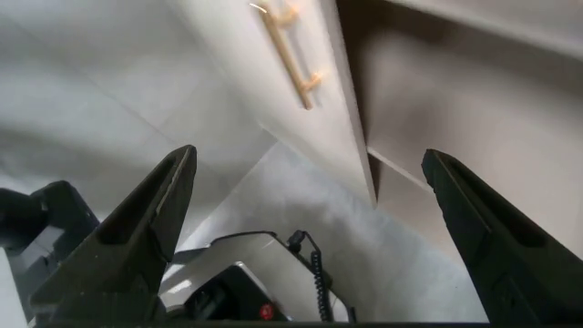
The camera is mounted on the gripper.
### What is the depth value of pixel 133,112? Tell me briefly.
About 67.1cm from the camera.

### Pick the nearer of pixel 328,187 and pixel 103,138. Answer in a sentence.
I'd say pixel 103,138.

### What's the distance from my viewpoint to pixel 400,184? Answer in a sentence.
It's 77.1cm away.

